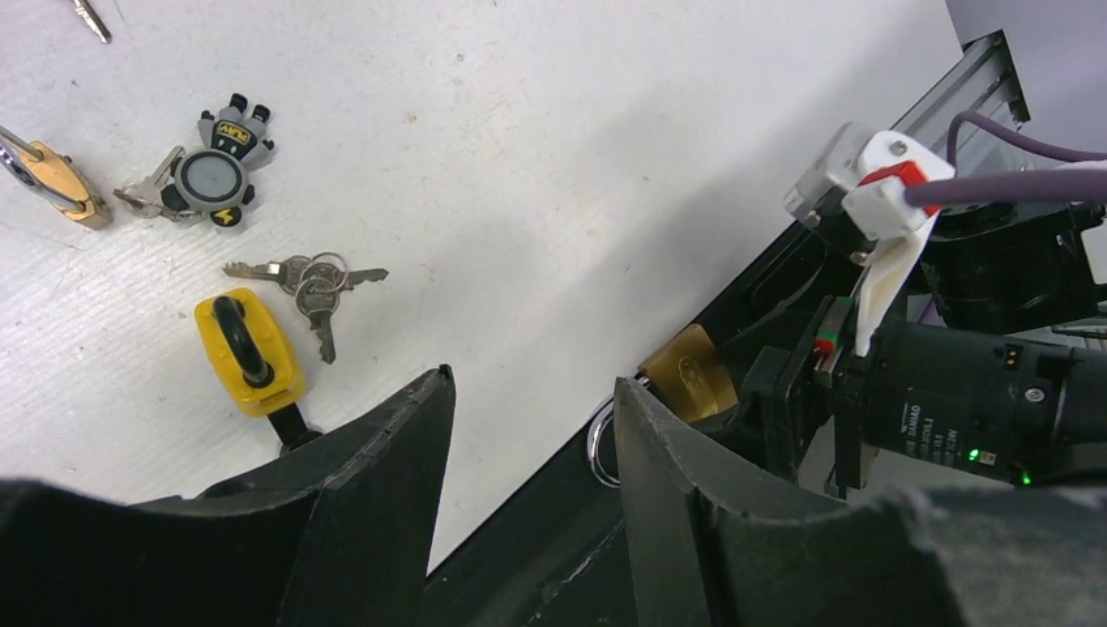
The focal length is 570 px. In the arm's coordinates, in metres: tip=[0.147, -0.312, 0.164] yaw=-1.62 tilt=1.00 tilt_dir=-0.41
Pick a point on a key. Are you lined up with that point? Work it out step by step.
Key: at (316, 301)
Going straight down, the gripper lands at: (397, 357)
Offset right in the picture ≈ -0.038 m
Offset up in the picture ≈ 0.027 m
Picture right, in the arm's axes = (cos(yaw), sin(yaw)) = (cos(-1.62), sin(-1.62)) = (-0.049, -0.999)
Picture up, in the arm's axes = (-sin(yaw), cos(yaw)) = (0.999, -0.049)
Move = offset right × picture right + offset up × picture up = -0.038 × (-0.049, -0.999) + 0.027 × (0.999, -0.049) = (0.029, 0.037) m
New position = tip + move = (0.147, -0.312) + (0.029, 0.037) = (0.176, -0.275) m
Distance to move = √(0.029² + 0.037²) = 0.047 m
Lined up (within 0.02 m)? 0.047 ≥ 0.02, so no
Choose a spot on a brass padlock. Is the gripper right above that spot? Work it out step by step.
Brass padlock: at (43, 170)
Going straight down, the gripper lands at: (397, 357)
Offset right in the picture ≈ -0.133 m
Offset up in the picture ≈ 0.070 m
Picture right, in the arm's axes = (cos(yaw), sin(yaw)) = (cos(-1.62), sin(-1.62)) = (-0.049, -0.999)
Picture up, in the arm's axes = (-sin(yaw), cos(yaw)) = (0.999, -0.049)
Move = offset right × picture right + offset up × picture up = -0.133 × (-0.049, -0.999) + 0.070 × (0.999, -0.049) = (0.076, 0.129) m
New position = tip + move = (0.147, -0.312) + (0.076, 0.129) = (0.223, -0.183) m
Distance to move = √(0.076² + 0.129²) = 0.150 m
Lined up (within 0.02 m)? 0.150 ≥ 0.02, so no
